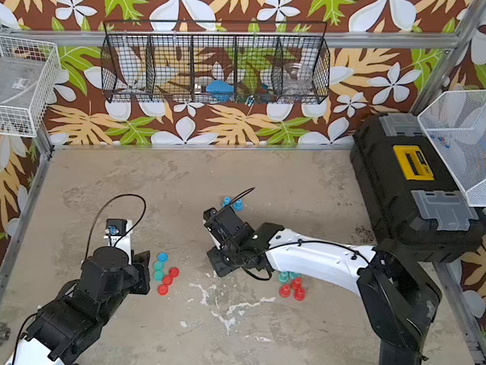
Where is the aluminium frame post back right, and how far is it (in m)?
(434, 73), 1.043 m
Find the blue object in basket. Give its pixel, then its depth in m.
(220, 90), 0.959 m
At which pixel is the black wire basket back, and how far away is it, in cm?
(193, 62), 98.6 cm
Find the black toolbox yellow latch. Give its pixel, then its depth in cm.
(409, 201), 88.2 cm
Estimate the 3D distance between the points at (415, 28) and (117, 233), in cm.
90.5
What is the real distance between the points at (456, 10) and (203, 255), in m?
0.888
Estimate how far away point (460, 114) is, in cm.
98.1
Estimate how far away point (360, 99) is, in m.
1.124
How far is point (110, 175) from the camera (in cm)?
115.8
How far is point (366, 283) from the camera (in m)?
0.484
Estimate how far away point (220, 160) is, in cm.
120.5
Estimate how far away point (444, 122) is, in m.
1.045
